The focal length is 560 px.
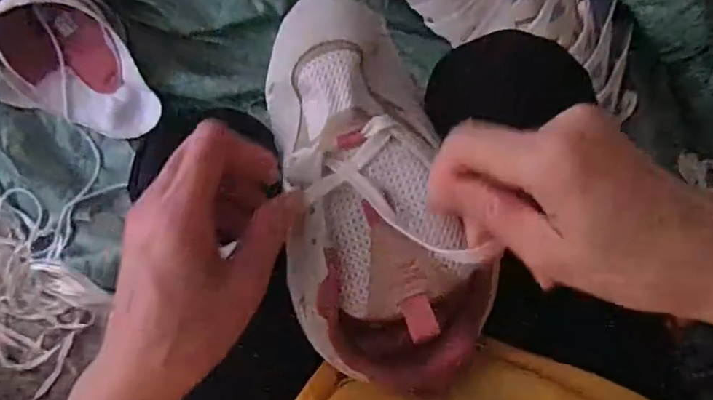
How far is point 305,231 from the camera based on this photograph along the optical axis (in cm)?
31.2

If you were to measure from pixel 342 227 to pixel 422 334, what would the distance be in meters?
0.071

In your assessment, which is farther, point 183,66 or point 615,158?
point 183,66

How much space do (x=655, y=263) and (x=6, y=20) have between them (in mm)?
747

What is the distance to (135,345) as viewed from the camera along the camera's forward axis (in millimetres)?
243

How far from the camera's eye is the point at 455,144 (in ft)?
0.802

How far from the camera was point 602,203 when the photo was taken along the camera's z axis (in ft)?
0.706

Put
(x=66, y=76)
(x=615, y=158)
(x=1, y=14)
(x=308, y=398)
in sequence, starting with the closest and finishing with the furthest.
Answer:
(x=615, y=158), (x=308, y=398), (x=1, y=14), (x=66, y=76)

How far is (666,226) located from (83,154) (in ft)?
2.404

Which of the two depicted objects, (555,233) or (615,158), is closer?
(615,158)

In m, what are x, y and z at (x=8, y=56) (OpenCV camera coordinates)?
(-0.424, -0.175, 0.699)

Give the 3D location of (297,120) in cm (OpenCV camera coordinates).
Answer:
(-3.6, -4.9, 34.9)

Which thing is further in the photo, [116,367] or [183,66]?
[183,66]

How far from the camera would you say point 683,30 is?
629 millimetres

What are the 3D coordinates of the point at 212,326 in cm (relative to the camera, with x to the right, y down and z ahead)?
(-6.6, 5.9, 26.1)

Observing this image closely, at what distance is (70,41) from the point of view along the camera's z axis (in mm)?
734

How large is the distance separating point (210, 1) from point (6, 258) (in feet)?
1.411

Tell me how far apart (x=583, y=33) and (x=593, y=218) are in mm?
495

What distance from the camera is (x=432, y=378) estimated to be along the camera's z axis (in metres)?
0.319

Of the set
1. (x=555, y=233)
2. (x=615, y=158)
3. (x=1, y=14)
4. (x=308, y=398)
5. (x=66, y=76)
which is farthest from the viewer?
(x=66, y=76)

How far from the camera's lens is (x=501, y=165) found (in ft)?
0.773

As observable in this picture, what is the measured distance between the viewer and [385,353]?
1.052 ft

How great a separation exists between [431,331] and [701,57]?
1.851 feet
